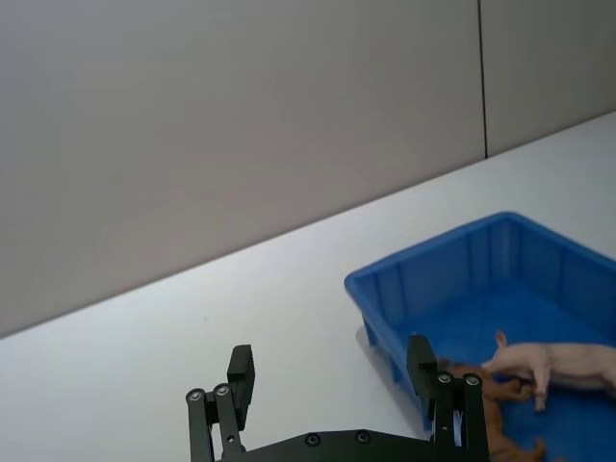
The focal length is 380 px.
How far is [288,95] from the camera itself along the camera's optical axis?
1.665 feet

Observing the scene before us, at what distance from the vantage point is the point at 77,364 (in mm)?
415

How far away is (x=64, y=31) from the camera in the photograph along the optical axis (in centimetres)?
41.0

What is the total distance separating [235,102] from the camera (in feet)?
1.61

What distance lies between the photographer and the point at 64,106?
17.11 inches

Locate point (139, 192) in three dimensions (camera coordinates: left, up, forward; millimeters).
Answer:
(223, 42, 495)

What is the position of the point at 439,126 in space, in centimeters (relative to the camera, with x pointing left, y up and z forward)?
(-20.4, 15.5, 59.4)

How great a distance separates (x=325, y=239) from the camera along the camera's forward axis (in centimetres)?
53.2

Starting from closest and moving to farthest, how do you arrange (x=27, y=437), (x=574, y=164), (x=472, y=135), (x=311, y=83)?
(x=27, y=437) → (x=311, y=83) → (x=574, y=164) → (x=472, y=135)

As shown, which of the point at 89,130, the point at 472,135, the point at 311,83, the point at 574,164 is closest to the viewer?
the point at 89,130

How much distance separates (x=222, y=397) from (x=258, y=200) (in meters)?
0.41

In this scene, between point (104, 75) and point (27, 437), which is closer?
point (27, 437)

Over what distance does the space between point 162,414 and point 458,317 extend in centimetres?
27.7

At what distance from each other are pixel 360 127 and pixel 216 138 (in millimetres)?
207

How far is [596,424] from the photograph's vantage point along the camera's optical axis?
0.777 ft

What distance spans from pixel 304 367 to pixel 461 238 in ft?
0.60

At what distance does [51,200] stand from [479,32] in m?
0.63

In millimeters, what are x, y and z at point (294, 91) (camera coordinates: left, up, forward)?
(21, 179, 508)

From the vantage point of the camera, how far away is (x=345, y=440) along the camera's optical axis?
0.12 meters

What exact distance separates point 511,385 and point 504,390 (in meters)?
0.02

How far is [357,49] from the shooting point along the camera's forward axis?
0.51 meters

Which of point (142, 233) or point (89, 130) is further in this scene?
point (142, 233)

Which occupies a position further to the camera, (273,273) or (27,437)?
(273,273)
